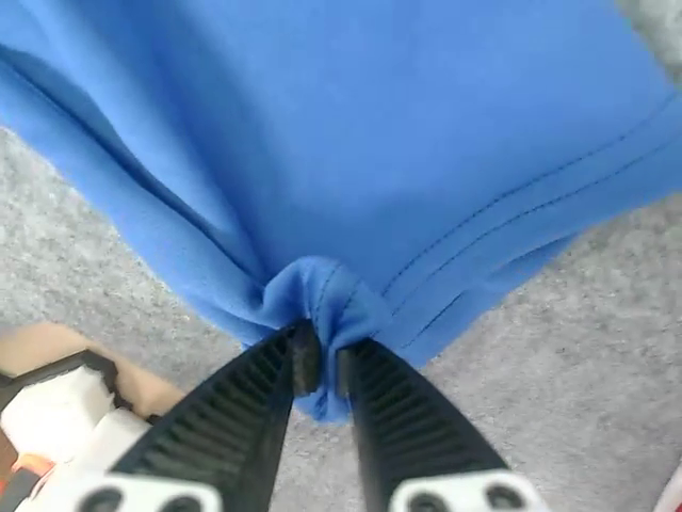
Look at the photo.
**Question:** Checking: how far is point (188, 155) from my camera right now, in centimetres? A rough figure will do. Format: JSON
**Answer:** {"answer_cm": 14}

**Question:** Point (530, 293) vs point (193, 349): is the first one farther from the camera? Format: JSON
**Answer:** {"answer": false}

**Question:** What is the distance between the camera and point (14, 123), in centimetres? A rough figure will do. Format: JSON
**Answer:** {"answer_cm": 14}

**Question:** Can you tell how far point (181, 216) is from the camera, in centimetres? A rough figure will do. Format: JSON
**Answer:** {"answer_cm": 15}

